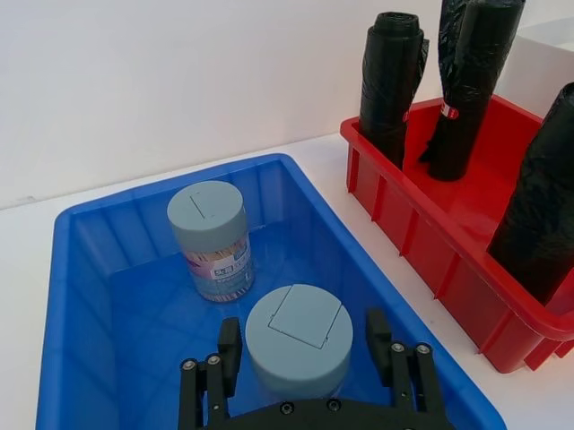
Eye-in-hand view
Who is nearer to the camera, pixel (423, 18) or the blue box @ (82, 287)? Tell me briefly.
That's the blue box @ (82, 287).
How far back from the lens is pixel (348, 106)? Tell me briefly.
Pixel (348, 106) sits about 44 cm away.
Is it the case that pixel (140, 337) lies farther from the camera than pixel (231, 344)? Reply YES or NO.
YES
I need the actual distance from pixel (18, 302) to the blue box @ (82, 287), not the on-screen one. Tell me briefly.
It's about 11 cm.
